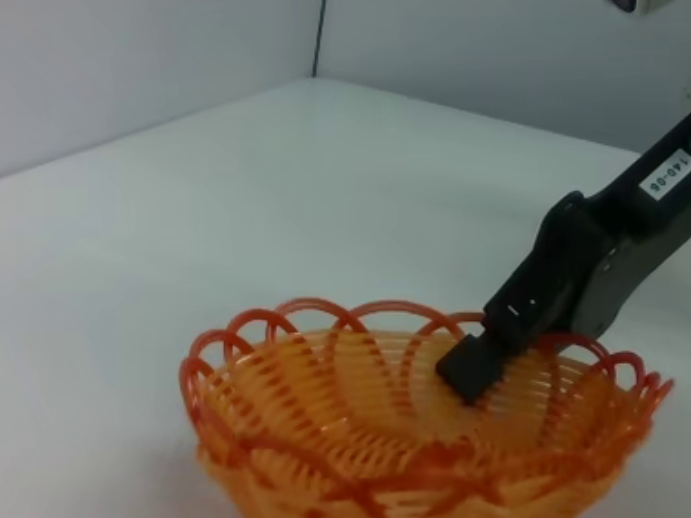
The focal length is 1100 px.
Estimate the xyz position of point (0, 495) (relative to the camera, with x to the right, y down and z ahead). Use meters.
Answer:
(-0.103, 0.071, 0.329)

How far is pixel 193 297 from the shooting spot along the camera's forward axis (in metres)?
0.47

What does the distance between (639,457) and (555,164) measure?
1.219 feet

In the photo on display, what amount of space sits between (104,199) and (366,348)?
241 mm

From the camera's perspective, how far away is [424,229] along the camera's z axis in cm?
59.2

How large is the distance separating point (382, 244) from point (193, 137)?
0.591 feet

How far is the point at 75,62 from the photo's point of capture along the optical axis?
0.60 metres

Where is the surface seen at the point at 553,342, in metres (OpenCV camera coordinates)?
(0.071, 0.029, 0.377)

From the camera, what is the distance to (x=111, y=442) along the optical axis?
0.36 meters

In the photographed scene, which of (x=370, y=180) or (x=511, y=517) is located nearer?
(x=511, y=517)

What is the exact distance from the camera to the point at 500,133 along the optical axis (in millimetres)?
799

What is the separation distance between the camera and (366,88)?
34.13 inches

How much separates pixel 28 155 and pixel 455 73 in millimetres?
373

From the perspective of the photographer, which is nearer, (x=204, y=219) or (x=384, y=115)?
(x=204, y=219)

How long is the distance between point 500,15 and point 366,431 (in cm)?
52.8

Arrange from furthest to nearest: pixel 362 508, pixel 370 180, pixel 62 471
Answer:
pixel 370 180 → pixel 62 471 → pixel 362 508

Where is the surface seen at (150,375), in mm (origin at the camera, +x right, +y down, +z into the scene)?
(-72, 43, 408)

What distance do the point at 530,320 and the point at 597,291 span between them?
0.03 metres

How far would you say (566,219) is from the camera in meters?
0.36

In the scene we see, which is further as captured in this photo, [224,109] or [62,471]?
[224,109]

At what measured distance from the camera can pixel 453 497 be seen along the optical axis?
270mm

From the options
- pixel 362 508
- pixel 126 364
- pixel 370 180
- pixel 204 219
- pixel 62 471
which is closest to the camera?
pixel 362 508

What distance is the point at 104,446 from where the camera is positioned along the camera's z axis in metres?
0.36
